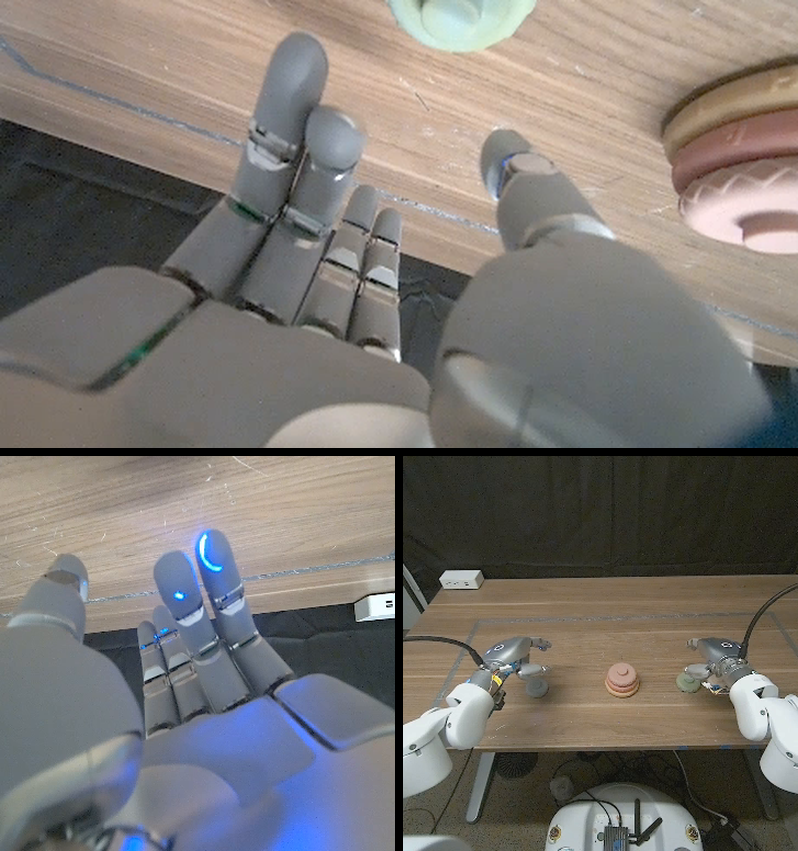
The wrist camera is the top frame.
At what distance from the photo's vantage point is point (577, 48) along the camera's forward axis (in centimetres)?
20.5

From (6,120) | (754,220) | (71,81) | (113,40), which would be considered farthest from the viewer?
(6,120)

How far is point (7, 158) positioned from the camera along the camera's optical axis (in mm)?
559

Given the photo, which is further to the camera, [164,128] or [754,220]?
[164,128]

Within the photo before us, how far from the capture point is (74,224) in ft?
1.856

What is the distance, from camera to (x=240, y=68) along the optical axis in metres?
0.282

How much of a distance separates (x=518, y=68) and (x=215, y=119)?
0.949 ft

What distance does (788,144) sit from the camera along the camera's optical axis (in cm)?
18.3

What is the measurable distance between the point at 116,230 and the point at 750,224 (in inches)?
28.69

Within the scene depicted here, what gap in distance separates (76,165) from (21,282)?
0.190 m

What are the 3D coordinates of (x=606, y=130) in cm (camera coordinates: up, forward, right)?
(5.3, 26.0, 12.7)

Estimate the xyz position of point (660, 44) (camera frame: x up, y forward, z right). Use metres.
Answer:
(0.075, 0.193, 0.116)

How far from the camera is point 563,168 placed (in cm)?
31.2

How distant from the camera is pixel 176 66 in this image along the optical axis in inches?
11.73

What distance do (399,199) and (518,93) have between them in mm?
229

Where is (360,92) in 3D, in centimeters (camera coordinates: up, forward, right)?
(8.6, 27.6, -2.8)

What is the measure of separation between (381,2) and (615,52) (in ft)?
0.380

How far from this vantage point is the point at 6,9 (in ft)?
0.894

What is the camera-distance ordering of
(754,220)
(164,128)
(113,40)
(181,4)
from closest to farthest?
(754,220) < (181,4) < (113,40) < (164,128)

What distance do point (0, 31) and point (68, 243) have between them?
361 millimetres

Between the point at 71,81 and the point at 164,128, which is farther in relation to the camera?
the point at 164,128

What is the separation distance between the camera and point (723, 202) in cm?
19.8

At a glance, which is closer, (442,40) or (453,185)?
(442,40)
